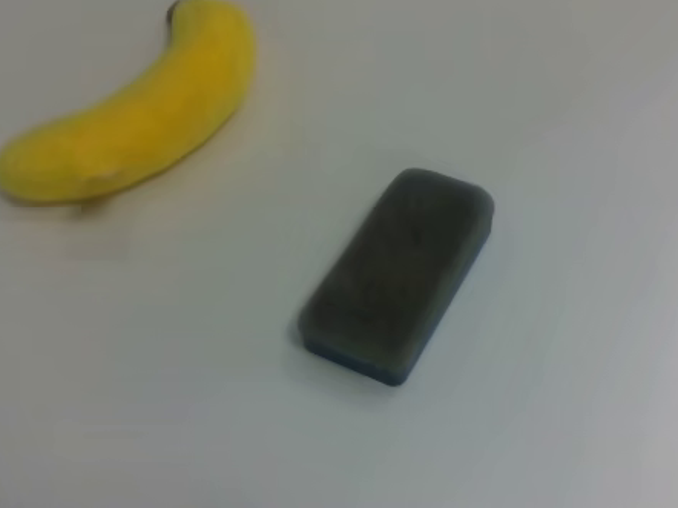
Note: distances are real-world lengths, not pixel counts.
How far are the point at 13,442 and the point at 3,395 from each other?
0.082 feet

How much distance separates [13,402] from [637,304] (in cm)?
28.6

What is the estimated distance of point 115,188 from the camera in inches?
19.25

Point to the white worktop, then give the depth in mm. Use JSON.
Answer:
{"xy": [622, 143], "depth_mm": 500}

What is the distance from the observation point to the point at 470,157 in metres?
0.50

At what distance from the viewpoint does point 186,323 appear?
0.44 m

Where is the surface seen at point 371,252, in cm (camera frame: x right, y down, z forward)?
(1.5, -0.1, 44.1)

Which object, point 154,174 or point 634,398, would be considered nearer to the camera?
point 634,398

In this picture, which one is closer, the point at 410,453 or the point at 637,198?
the point at 410,453

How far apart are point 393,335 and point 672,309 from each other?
0.438ft

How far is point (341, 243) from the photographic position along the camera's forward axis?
1.536 ft

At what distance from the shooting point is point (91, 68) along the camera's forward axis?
558 millimetres

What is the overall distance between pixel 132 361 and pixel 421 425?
5.30 inches

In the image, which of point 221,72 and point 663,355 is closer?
point 663,355

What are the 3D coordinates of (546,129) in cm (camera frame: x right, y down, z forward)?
(11.3, -6.7, 51.0)

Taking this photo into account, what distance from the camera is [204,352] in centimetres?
43.3

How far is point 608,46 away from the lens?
0.55 meters

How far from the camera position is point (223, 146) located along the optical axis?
1.691 feet

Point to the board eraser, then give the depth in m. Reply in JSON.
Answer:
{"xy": [399, 273], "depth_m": 0.433}

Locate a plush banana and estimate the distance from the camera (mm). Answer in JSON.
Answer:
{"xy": [132, 103], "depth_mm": 500}
